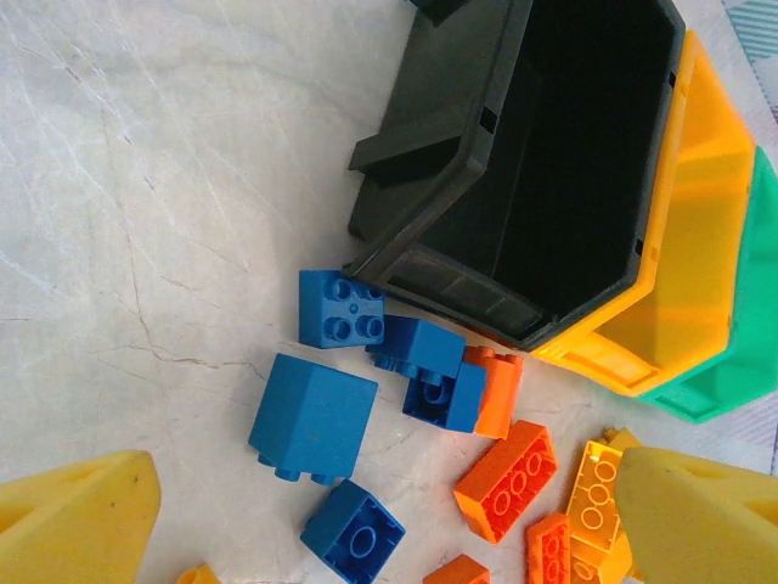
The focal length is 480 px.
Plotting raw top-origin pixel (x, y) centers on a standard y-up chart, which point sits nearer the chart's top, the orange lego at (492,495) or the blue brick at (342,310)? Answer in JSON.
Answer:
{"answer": "the orange lego"}
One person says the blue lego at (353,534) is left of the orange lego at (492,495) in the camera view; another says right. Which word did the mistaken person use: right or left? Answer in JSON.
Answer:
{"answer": "right"}
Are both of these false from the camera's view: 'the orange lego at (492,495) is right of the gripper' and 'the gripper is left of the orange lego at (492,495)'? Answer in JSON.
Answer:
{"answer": "no"}
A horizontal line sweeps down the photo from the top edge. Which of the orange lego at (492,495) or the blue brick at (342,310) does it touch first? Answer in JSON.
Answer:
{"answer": "the blue brick"}
